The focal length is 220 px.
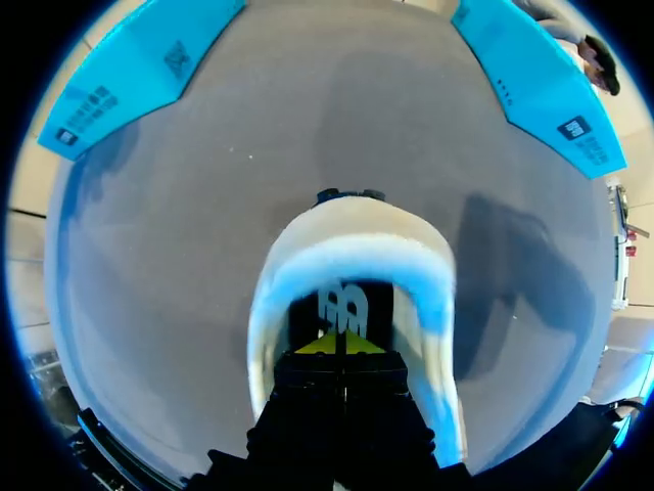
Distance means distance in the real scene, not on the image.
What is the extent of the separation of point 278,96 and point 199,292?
186mm

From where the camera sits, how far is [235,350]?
147 millimetres

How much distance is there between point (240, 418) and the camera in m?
0.143

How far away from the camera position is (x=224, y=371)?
145 mm

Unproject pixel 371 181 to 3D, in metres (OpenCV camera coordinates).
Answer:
(0.023, -0.054, 0.160)

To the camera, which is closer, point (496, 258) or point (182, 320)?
point (182, 320)

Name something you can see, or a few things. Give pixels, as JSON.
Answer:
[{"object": "shoe", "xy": [353, 235]}]

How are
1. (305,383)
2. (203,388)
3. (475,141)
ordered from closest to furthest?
1. (305,383)
2. (203,388)
3. (475,141)

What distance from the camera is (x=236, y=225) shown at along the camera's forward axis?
0.494 feet

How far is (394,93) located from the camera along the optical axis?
16.6 centimetres

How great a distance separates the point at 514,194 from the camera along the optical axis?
0.175 m

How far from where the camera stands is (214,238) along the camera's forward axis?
149 mm

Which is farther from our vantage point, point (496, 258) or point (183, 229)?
point (496, 258)

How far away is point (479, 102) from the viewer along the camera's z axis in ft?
0.581

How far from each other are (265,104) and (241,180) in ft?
0.258

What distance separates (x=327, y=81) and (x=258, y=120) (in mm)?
78

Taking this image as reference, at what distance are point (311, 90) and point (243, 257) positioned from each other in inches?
6.36

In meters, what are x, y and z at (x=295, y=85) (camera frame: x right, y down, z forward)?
(-0.044, -0.159, 0.158)
